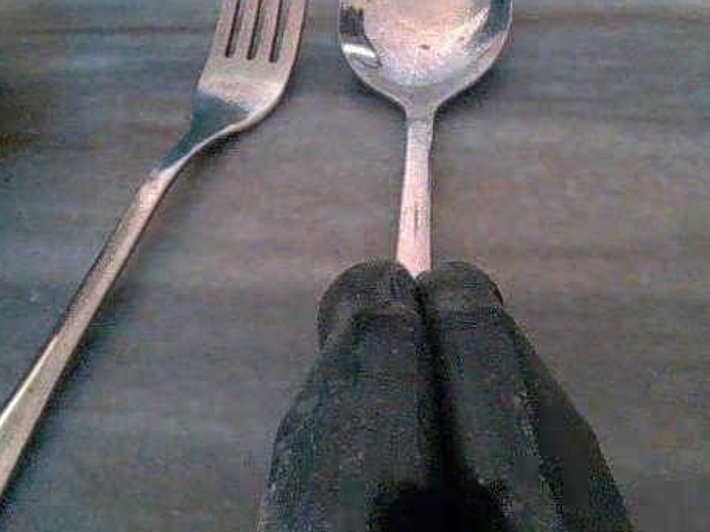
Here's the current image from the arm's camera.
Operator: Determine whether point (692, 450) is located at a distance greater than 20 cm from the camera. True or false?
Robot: False
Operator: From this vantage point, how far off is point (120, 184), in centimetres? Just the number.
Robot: 14
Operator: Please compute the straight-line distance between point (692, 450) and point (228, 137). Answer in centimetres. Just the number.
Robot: 11
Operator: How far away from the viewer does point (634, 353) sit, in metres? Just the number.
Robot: 0.11
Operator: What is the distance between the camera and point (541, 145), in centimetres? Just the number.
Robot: 13
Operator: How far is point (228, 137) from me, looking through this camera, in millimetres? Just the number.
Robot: 146
